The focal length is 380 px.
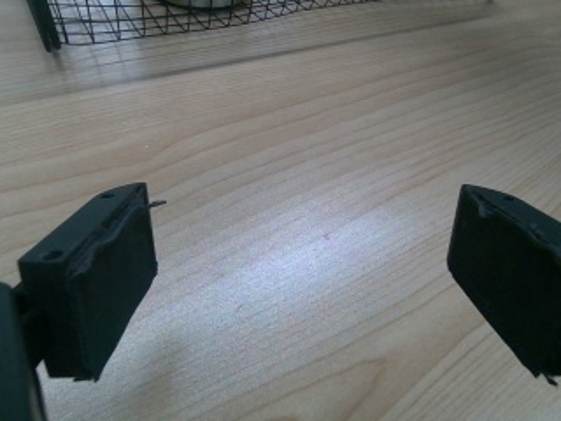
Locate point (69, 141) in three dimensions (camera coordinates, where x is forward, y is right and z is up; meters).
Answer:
(0.171, -0.096, 0.031)

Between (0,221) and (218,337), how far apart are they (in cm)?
9.5

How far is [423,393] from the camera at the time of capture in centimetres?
13.9

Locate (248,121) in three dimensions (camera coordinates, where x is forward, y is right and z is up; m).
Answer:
(0.199, -0.017, 0.046)

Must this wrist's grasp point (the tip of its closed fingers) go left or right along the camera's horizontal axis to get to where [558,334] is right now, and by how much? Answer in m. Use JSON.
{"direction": "right", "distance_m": 0.043}

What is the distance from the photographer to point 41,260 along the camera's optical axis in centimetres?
6.6

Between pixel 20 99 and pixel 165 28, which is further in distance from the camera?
pixel 165 28

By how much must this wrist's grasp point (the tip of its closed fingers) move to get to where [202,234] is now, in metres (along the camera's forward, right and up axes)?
(0.047, -0.042, -0.008)

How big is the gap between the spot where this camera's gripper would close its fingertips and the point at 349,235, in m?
0.065

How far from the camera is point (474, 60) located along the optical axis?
279 millimetres

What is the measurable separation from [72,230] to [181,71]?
158 mm

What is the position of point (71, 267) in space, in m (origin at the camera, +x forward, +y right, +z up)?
(0.067, -0.037, -0.010)

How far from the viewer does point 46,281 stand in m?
0.066

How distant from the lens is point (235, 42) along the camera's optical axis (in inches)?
9.25

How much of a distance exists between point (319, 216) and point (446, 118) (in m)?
0.118

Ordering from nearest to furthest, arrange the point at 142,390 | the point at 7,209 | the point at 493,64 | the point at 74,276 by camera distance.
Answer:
the point at 74,276 < the point at 142,390 < the point at 7,209 < the point at 493,64

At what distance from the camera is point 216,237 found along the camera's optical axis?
0.159 m

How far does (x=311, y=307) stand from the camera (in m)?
0.150

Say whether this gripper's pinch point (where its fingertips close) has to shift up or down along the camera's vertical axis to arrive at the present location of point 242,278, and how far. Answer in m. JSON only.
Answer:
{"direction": "down", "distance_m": 0.025}

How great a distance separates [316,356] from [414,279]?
57mm

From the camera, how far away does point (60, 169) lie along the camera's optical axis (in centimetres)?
16.2

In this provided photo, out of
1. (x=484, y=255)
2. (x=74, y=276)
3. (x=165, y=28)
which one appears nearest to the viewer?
(x=74, y=276)

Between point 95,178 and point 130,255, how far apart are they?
0.090 meters

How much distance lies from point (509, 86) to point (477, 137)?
73 mm

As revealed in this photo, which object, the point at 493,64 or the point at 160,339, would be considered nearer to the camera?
the point at 160,339

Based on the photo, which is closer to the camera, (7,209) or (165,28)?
(7,209)

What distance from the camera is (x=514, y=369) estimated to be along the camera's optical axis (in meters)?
0.151
